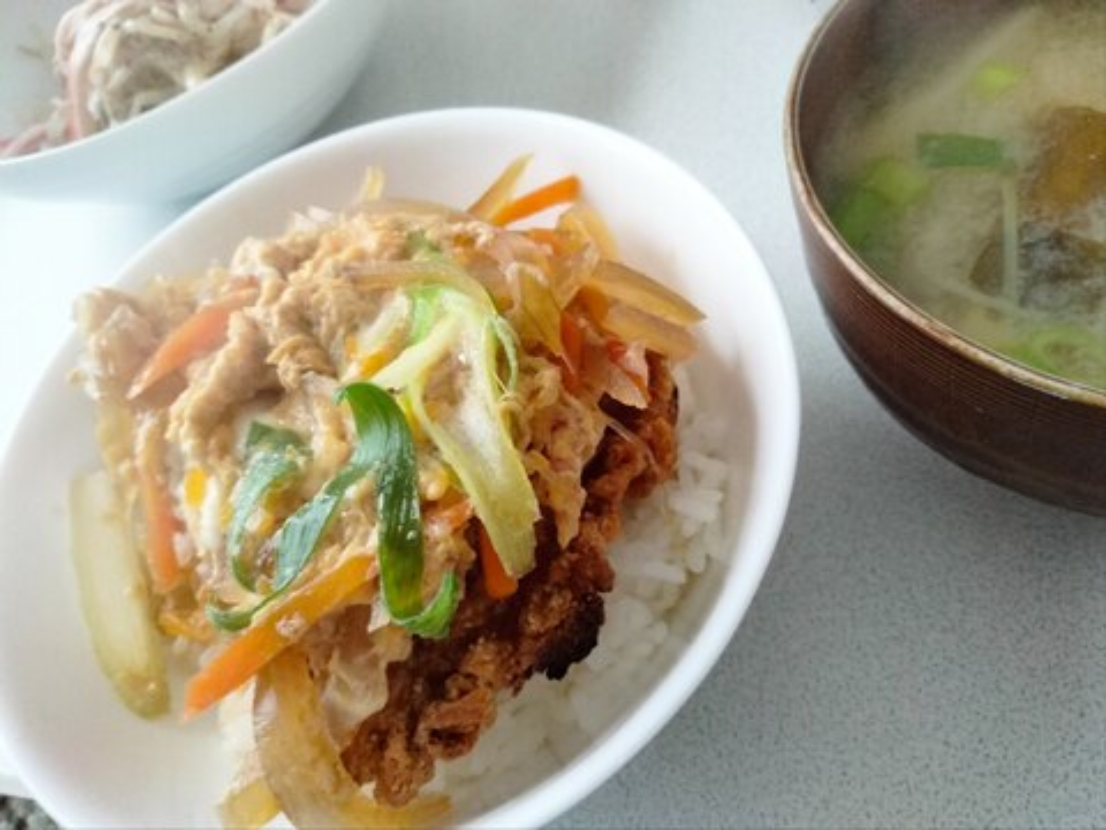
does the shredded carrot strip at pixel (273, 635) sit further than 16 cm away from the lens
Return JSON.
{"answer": true}
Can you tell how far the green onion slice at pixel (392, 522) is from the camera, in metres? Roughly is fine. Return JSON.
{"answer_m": 0.31}
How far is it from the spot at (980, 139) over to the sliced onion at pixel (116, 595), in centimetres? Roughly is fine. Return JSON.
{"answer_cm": 19}
